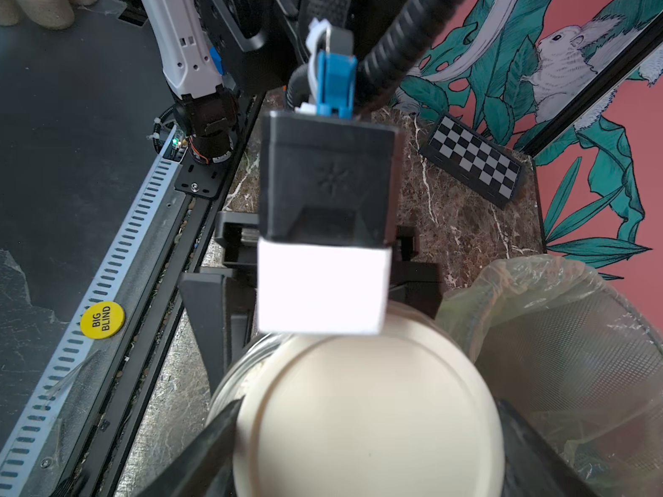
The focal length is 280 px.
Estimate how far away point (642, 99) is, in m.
0.561
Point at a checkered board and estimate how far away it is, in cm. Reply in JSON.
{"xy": [459, 150], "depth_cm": 66.9}
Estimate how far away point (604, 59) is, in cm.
61.0
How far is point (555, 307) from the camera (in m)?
0.336
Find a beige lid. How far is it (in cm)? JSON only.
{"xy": [369, 415], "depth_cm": 8.1}
